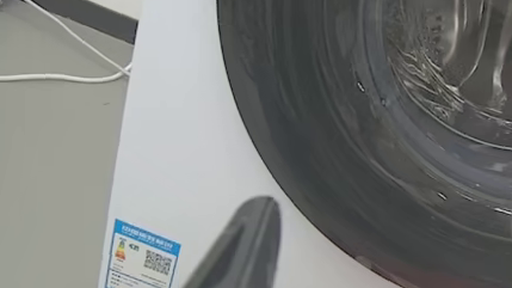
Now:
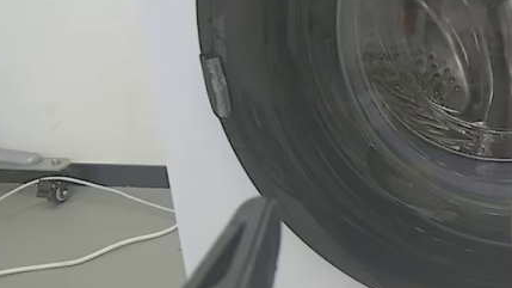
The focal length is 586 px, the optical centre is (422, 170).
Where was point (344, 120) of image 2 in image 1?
[339, 44]
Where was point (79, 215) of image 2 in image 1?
[7, 30]
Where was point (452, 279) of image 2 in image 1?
[387, 235]
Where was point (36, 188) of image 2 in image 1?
out of view
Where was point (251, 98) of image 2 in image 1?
out of view
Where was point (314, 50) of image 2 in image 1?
out of view
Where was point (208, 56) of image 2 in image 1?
out of view
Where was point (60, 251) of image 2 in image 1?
out of view
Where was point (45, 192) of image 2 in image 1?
out of view
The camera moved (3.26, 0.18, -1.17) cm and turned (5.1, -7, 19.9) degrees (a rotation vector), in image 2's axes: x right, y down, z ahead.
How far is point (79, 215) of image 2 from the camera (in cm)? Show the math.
Match in image 1: (7, 30)
Lens distortion: too large to triangulate
Estimated depth ~ 111.5 cm
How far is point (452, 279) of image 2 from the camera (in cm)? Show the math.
Match in image 1: (387, 235)
Lens distortion: small
With the camera's turn undone = (387, 235) rotated by (-5.1, 7, -19.9) degrees = (491, 283)
Parallax in x = 491 - 452 = 39 px
Pixels from centre = 491 - 422 = 69 px
Depth = (focal length * move right - pixels from centre * move ahead) / parallax = (586 * 3.26 - 69 * (-1.17)) / 39 = (1910.36 - (-80.73)) / 39 = 1991.09 / 39 = 51.1 cm
